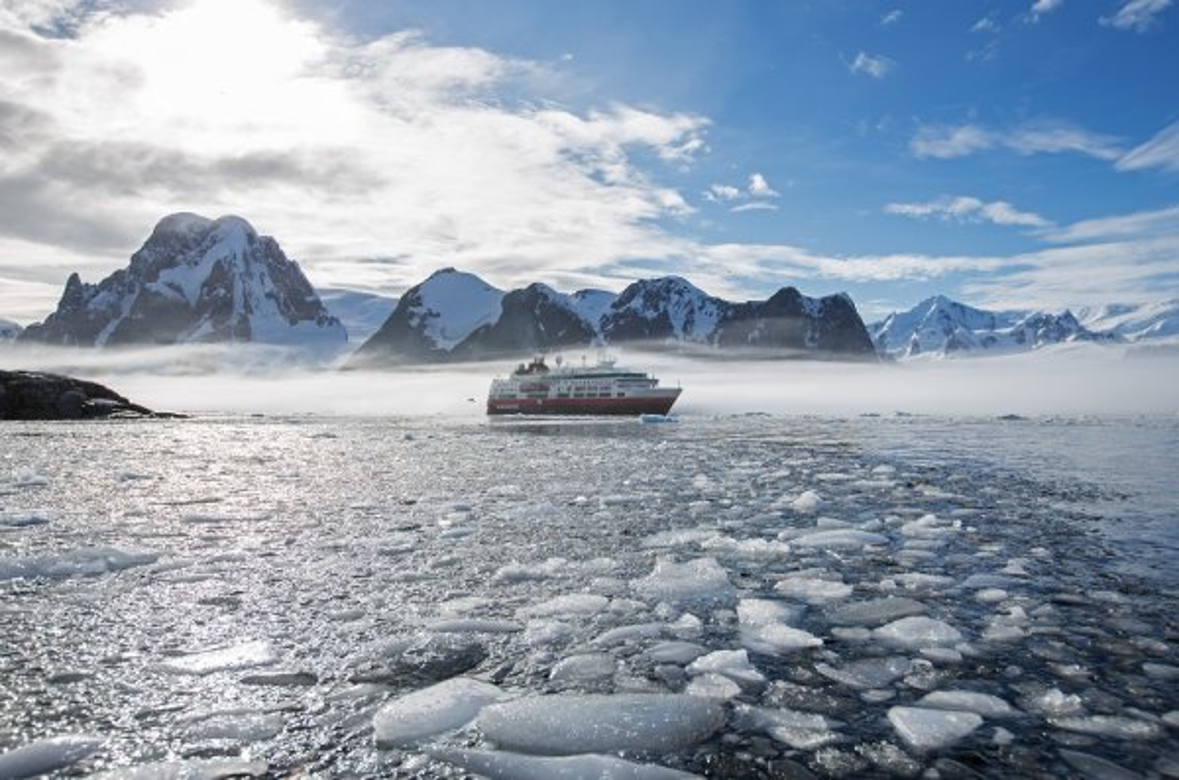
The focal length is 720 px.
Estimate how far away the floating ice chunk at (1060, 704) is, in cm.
407.8
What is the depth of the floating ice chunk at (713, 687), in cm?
444.1
